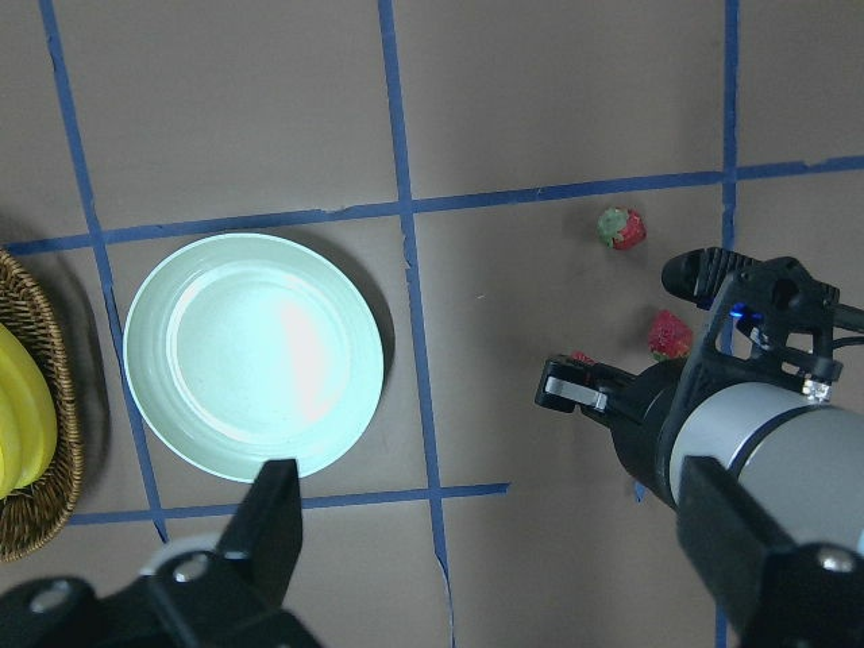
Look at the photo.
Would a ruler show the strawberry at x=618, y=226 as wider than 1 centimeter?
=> yes
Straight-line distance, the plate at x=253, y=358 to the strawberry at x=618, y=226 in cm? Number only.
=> 29.3
